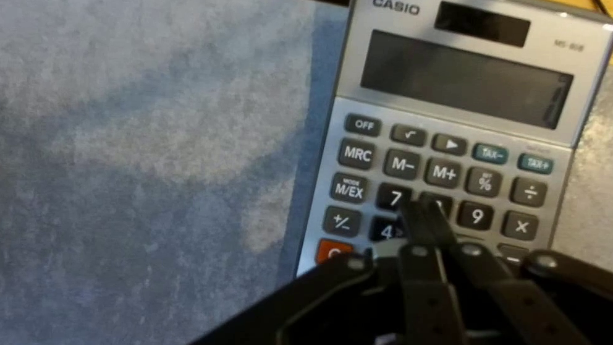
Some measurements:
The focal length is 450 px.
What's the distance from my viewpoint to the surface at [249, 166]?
The surface at [249, 166] sits 202 millimeters from the camera.
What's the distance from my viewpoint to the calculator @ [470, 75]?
The calculator @ [470, 75] sits 180 millimeters from the camera.
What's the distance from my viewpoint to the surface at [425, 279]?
The surface at [425, 279] sits 108 millimeters from the camera.
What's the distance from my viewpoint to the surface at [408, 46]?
The surface at [408, 46] sits 179 millimeters from the camera.
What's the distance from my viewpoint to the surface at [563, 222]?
The surface at [563, 222] sits 196 millimeters from the camera.
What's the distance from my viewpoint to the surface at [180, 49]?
The surface at [180, 49] sits 203 millimeters from the camera.
